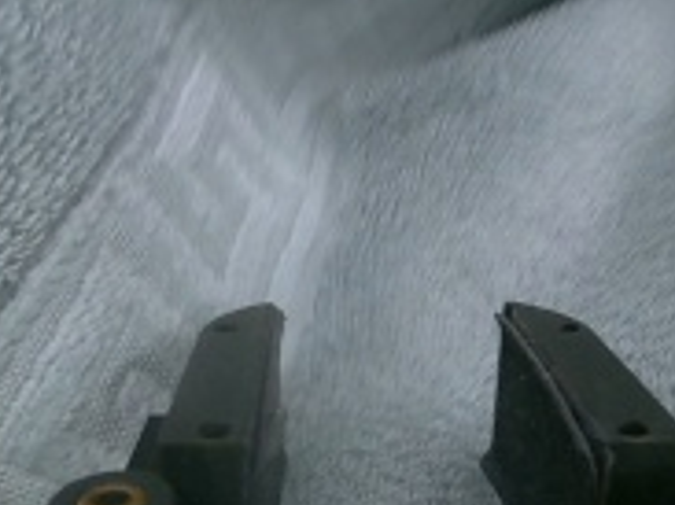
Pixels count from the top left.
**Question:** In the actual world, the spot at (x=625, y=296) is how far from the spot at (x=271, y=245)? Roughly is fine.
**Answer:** 6 centimetres

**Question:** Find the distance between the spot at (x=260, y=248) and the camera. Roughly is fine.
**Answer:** 15 centimetres

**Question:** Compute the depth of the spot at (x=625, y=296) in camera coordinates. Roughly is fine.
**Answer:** 13 centimetres

